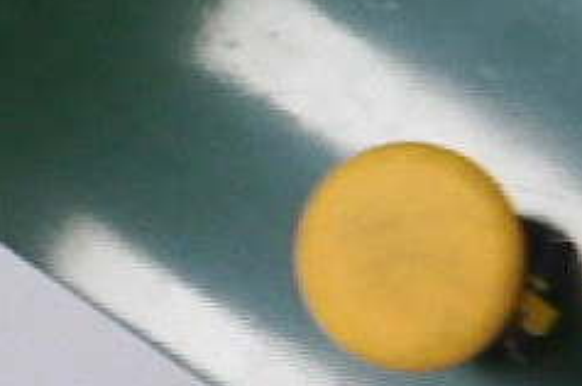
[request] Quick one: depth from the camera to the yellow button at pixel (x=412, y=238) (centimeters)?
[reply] ~17.0 cm
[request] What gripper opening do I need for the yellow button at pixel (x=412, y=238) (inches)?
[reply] ~1.3 in
